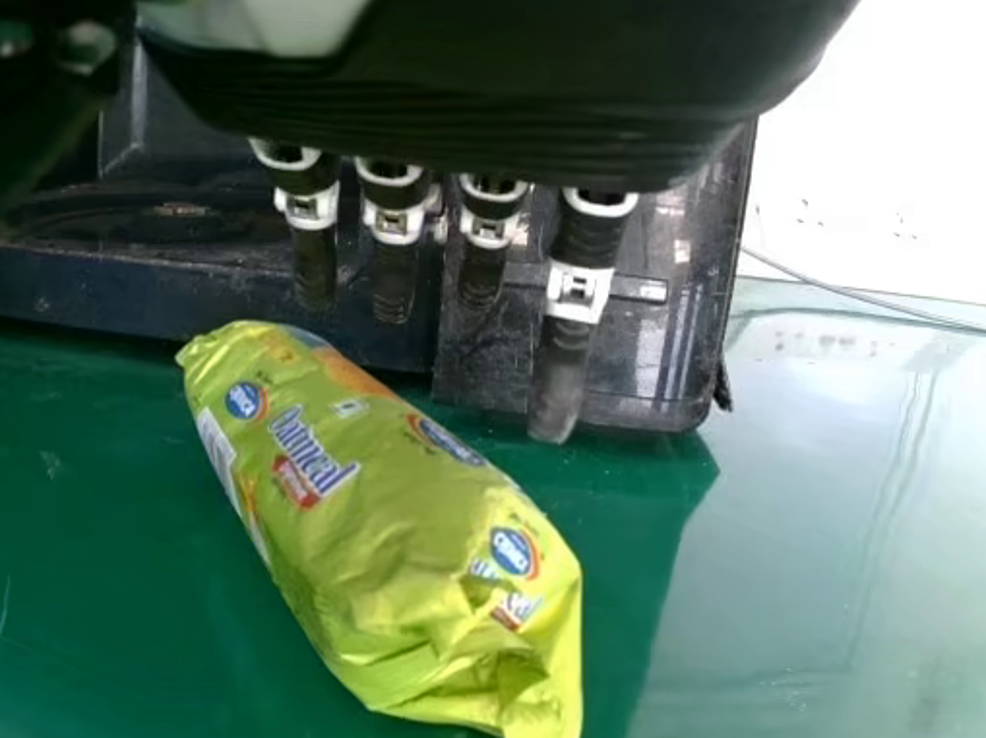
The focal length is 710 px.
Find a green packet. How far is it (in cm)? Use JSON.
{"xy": [431, 584], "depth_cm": 10.7}
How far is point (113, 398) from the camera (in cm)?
25.9
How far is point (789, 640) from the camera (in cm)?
15.0
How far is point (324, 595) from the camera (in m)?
0.115
